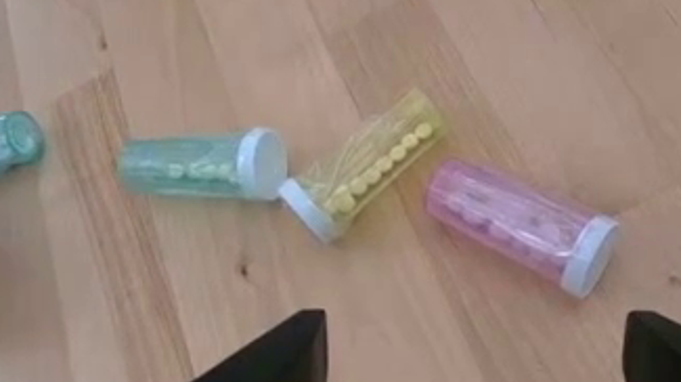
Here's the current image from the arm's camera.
1. Splitting the image with a vertical line between the small pink-purple medicine bottle seen at (535, 227) and the yellow bottle seen at (330, 192), is the yellow bottle seen at (330, 192) in the right or left part?
Left
2. Suppose the pale teal bottle seen at (227, 166) gets bumped leftward in the photo. Does that move it toward the centre?
No
3. Moving a pointer leftward across the image, is the yellow bottle seen at (330, 192) reached after the small pink-purple medicine bottle seen at (535, 227)?
Yes
